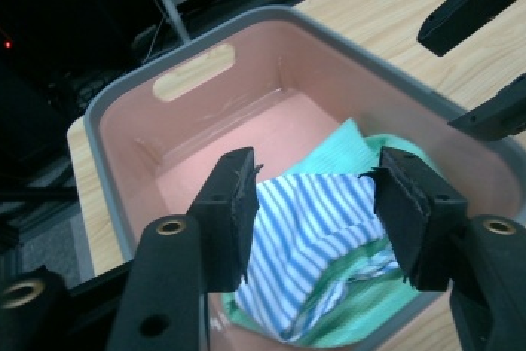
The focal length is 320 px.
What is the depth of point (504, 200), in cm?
16.7
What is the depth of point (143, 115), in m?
0.289
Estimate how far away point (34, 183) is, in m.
1.298
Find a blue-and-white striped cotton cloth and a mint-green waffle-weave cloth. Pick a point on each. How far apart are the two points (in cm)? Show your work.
Blue-and-white striped cotton cloth: at (317, 220), depth ~ 22.5 cm
Mint-green waffle-weave cloth: at (378, 296), depth ~ 20.5 cm
Difference in the image plane ~ 5.9 cm
Depth difference = 22.5 - 20.5 = 2.0 cm
Total distance = sqrt(difference in the image plane**2 + depth difference**2) = sqrt(5.9**2 + 2.0**2) = 6.2 cm
